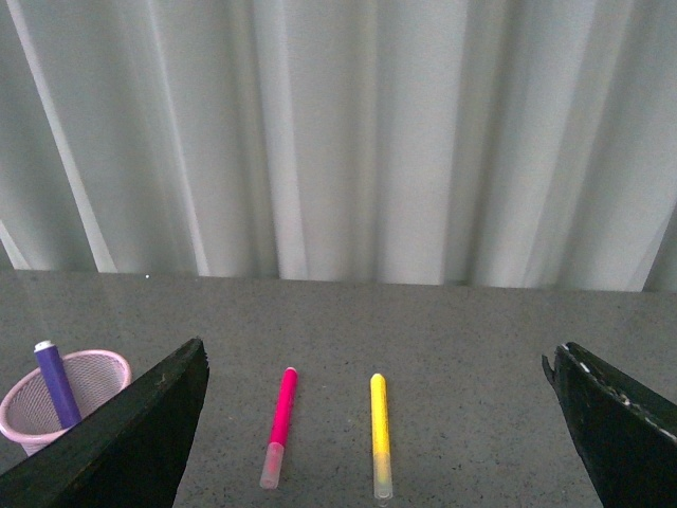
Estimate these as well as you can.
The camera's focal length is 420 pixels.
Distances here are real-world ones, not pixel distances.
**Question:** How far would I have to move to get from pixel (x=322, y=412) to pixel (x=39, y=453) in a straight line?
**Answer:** ~38.9 centimetres

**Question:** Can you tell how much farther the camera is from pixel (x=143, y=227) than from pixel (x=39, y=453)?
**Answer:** ~59.8 centimetres

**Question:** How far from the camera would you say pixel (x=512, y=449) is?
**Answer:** ~39.1 centimetres

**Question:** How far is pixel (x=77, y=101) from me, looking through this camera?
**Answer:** ~52.9 centimetres

